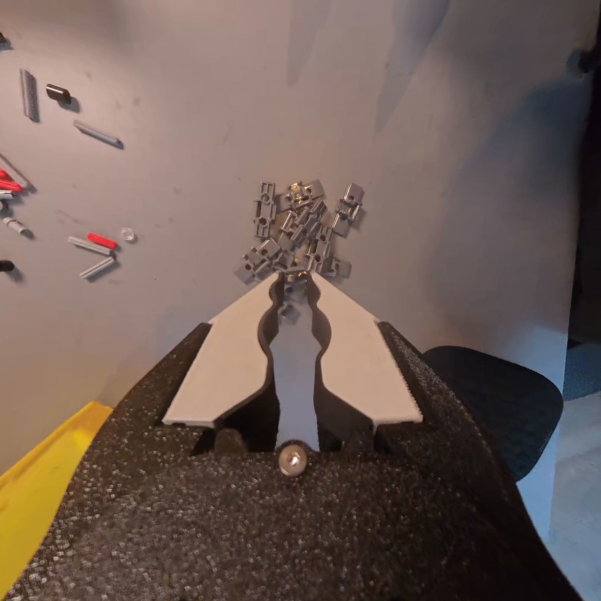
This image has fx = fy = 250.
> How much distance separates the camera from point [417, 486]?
4.8 centimetres
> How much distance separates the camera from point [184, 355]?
8.2 centimetres
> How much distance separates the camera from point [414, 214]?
20.7 centimetres
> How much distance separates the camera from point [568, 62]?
20.6 centimetres
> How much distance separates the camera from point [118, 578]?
3.8 centimetres
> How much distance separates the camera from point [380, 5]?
17.3 centimetres
